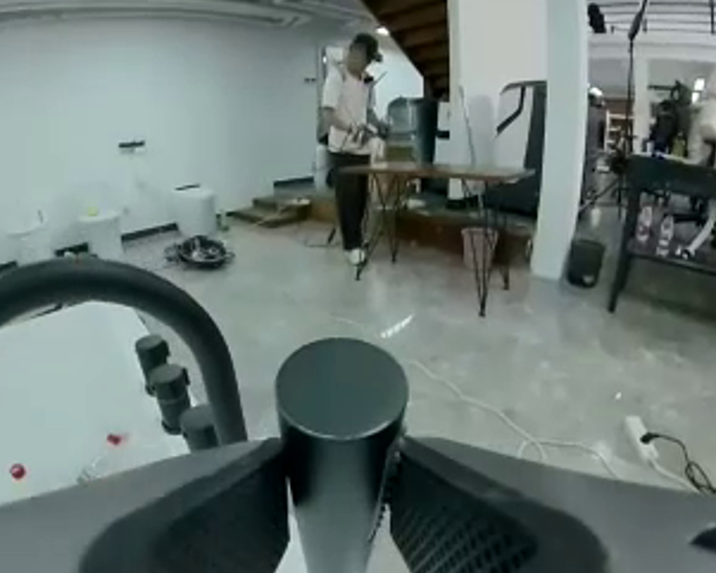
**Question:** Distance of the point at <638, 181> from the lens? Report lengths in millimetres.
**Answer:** Depth: 1596 mm.

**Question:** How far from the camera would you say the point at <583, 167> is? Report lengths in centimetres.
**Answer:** Depth: 285 cm.

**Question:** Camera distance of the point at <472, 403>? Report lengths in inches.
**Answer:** It's about 53 in away.

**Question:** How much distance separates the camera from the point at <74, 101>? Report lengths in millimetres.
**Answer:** Around 2875 mm.

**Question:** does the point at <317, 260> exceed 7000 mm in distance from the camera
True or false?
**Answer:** False

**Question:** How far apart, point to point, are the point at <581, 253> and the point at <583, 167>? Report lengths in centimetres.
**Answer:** Just about 114 cm.

